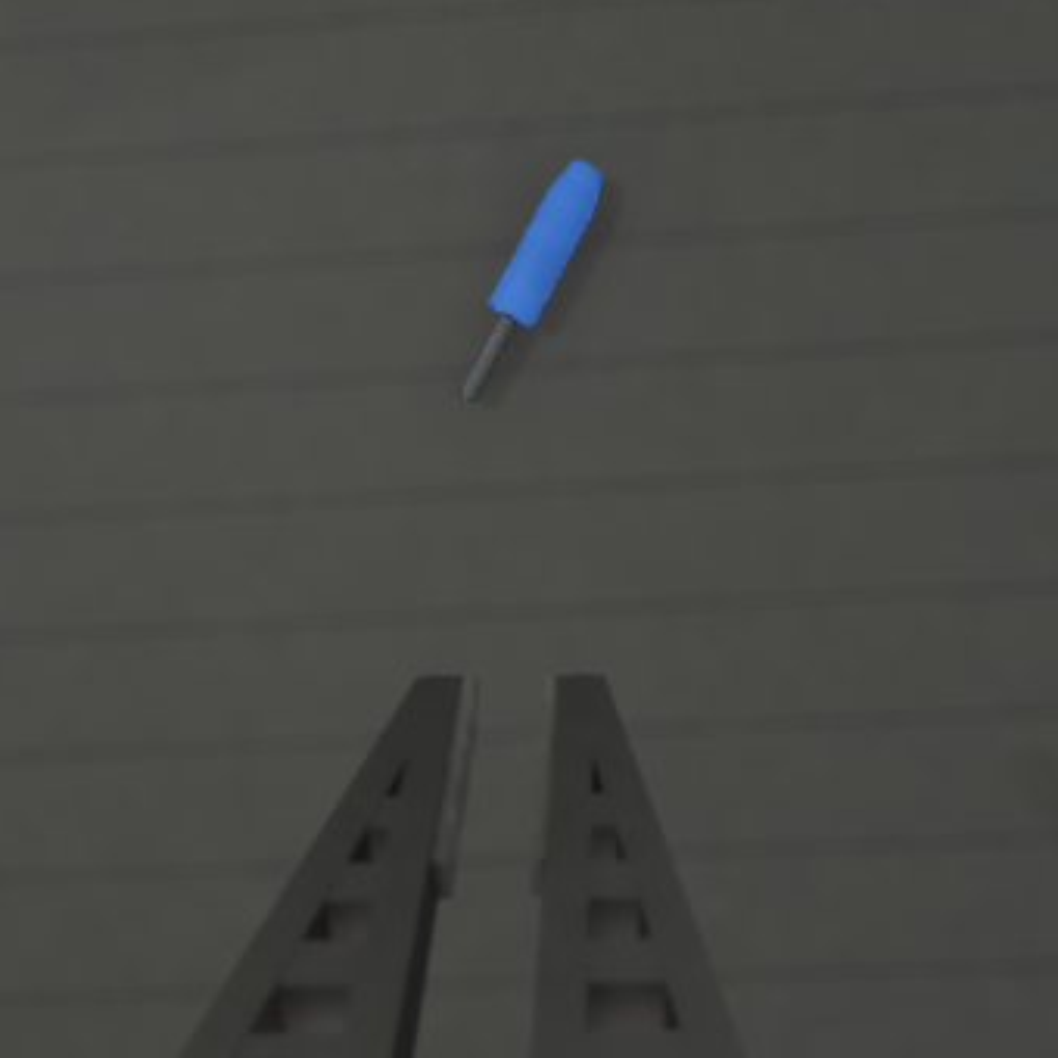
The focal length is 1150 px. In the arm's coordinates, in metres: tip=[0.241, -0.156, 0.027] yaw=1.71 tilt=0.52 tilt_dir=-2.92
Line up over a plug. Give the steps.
Plug: at (536, 266)
Where the gripper would land: (598, 584)
Error right in the image: about -0.010 m
Error up in the image: about 0.060 m
Image right, in the arm's axes = (cos(yaw), sin(yaw)) = (cos(1.71), sin(1.71)) = (-0.139, 0.990)
Image up, in the arm's axes = (-sin(yaw), cos(yaw)) = (-0.990, -0.139)
Move = error right * image right + error up * image up = -0.010 * (-0.139, 0.990) + 0.060 * (-0.990, -0.139) = (-0.058, -0.018) m
New position = tip + move = (0.241, -0.156) + (-0.058, -0.018) = (0.183, -0.174) m
Distance to move = sqrt((-0.058)^2 + (-0.018)^2) = 0.061 m
Lined up to begin with (within 0.02 m)? 0.061 >= 0.02, so no
